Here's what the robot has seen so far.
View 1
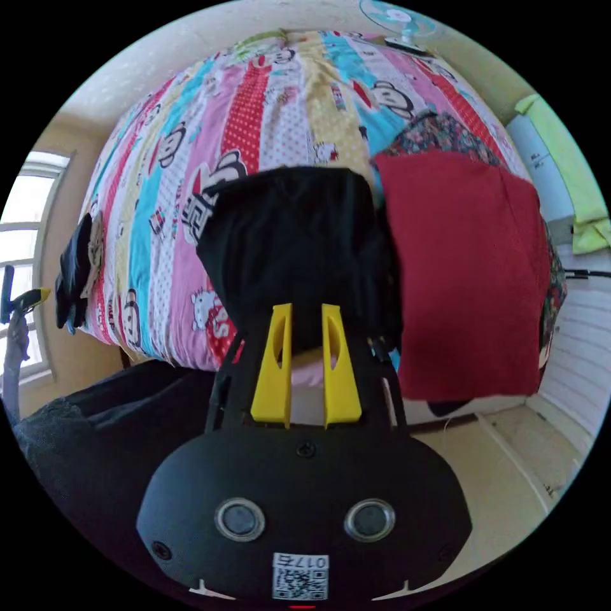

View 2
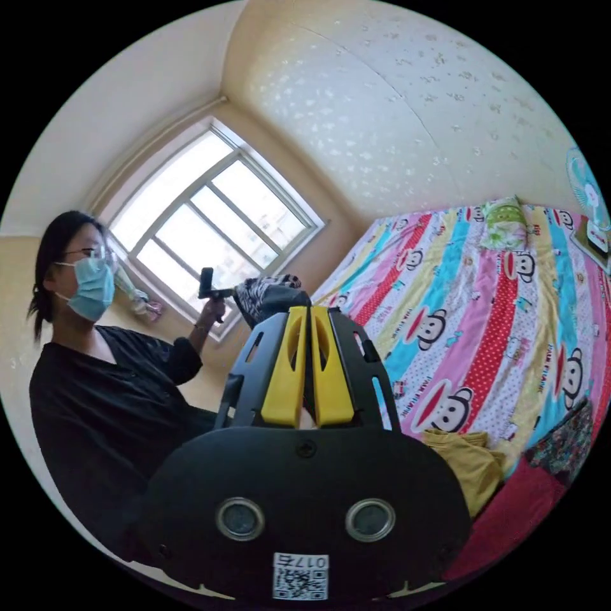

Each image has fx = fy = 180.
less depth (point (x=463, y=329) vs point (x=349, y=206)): Point (x=463, y=329)
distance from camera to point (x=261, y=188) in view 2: 158 cm
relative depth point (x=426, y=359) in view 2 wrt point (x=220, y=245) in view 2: -106 cm
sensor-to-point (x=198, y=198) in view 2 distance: 141 cm
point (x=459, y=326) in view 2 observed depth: 52 cm
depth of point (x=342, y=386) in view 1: 7 cm
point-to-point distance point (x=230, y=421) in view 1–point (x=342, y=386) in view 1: 5 cm
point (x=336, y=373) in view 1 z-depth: 7 cm
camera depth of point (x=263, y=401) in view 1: 6 cm
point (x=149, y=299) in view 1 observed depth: 37 cm
